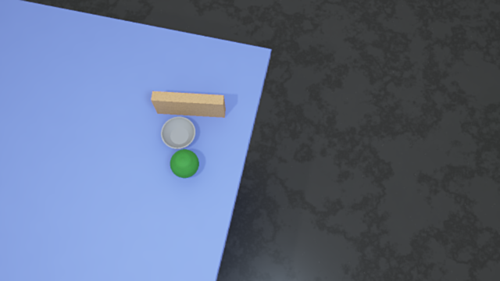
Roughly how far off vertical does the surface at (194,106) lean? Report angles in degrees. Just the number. 1
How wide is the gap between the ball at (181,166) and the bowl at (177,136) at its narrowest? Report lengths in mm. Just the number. 7
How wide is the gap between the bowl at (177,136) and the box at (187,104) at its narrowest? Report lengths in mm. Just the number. 15
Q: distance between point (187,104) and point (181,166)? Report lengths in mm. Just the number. 149
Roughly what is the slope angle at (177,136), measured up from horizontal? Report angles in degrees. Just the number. 0
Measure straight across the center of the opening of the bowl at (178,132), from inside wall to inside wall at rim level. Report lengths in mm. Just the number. 76
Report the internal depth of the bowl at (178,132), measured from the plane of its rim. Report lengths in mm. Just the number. 21
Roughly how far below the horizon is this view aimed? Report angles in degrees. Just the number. 70
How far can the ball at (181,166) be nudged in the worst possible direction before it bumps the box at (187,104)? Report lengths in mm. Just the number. 99
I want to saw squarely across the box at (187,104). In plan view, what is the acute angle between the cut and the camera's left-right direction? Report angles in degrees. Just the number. 85
